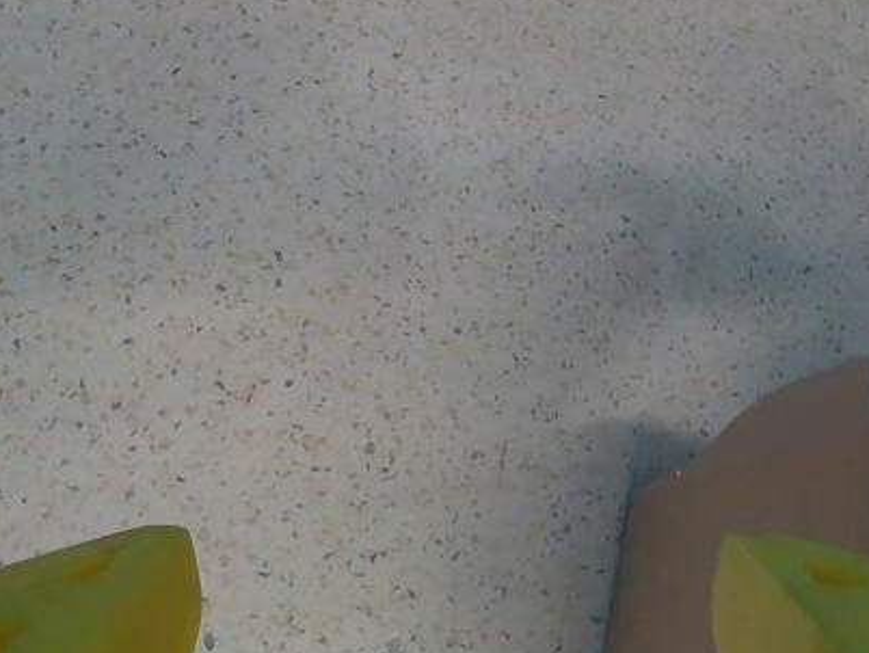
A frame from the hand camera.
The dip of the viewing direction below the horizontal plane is 62 deg.
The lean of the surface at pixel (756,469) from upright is 1 deg.
